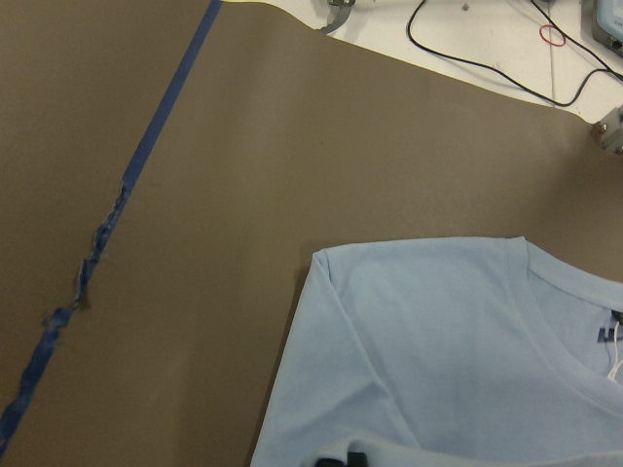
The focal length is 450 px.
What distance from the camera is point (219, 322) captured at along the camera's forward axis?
27.8cm

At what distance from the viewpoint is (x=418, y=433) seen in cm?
27.3

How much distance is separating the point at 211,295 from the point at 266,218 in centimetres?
6.6

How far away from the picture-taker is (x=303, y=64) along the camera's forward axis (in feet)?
1.260

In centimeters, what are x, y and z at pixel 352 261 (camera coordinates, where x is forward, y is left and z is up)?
(31.4, -2.8, -1.7)

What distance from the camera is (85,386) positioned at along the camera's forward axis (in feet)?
0.816

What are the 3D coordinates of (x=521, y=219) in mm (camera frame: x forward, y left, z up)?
(361, -167, 13)

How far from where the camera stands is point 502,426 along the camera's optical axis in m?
0.285

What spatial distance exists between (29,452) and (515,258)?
0.333m

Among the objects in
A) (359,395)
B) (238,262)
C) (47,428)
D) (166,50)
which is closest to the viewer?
(47,428)

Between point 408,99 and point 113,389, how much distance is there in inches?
12.37

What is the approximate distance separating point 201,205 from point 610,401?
31.0 cm

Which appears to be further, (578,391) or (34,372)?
(578,391)

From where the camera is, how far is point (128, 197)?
0.302m

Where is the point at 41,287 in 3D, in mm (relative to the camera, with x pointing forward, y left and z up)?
(266, 160, -30)

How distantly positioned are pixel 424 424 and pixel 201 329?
5.81 inches

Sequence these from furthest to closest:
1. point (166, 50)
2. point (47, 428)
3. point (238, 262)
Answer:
point (166, 50) → point (238, 262) → point (47, 428)

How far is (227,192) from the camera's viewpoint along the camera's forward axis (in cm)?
31.8

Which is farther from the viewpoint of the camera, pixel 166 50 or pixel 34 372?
pixel 166 50

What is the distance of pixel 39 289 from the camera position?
26.6 centimetres

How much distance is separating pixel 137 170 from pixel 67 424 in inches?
6.39

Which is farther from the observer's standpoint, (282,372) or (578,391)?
(578,391)

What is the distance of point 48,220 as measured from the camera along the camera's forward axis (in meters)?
0.284
